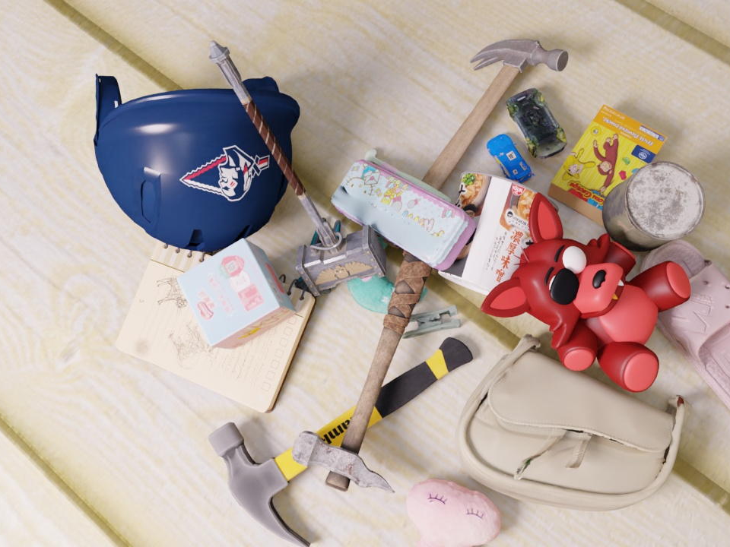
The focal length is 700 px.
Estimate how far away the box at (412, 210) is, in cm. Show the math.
Endpoints: (345, 174), (463, 248)
Real size ≈ 16.7 cm
Size in pixels = √((463 - 345)² + (248 - 174)²) = 139 px
Distance from the camera = focal length · real size / size in pixels = 700 · 16.7 / 139 = 84.1 cm
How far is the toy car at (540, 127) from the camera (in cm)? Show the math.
Endpoints: (520, 92), (554, 155)
Real size ≈ 9.3 cm
Size in pixels = √((554 - 520)² + (155 - 92)²) = 72 px
Distance from the camera = focal length · real size / size in pixels = 700 · 9.3 / 72 = 90.4 cm
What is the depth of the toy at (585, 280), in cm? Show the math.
Endpoints: (488, 293), (655, 379)
Real size ≈ 20.6 cm
Size in pixels = √((655 - 488)² + (379 - 293)²) = 188 px
Distance from the camera = focal length · real size / size in pixels = 700 · 20.6 / 188 = 76.7 cm
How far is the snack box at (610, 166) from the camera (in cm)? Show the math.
Endpoints: (636, 120), (575, 210)
Real size ≈ 13.7 cm
Size in pixels = √((636 - 575)² + (210 - 120)²) = 109 px
Distance from the camera = focal length · real size / size in pixels = 700 · 13.7 / 109 = 88.0 cm
